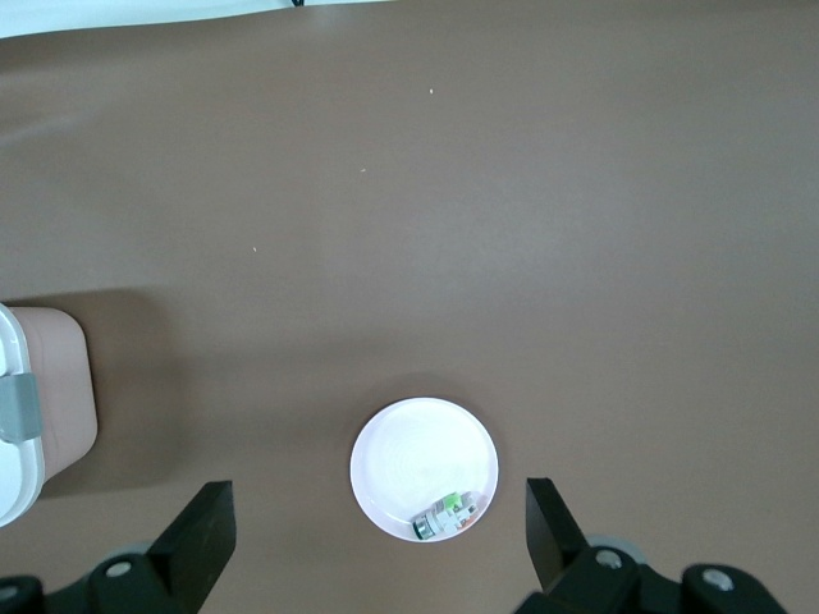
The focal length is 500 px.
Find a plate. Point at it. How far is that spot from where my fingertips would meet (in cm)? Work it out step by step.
Where the fingertips would meet: at (380, 489), depth ≈ 16.4 cm
Plate: at (422, 450), depth ≈ 62.2 cm
Forward = object depth − fingertip depth = 62.2 − 16.4 = 45.8 cm
Right of the fingertips ≈ 2.4 cm
Down from the fingertips ≈ 11.8 cm
Distance = √(forward² + right² + down²) = √(45.8² + 2.4² + 11.8²) = 47.4 cm
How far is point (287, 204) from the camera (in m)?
0.62
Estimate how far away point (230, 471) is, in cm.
63.4
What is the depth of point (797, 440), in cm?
62.6
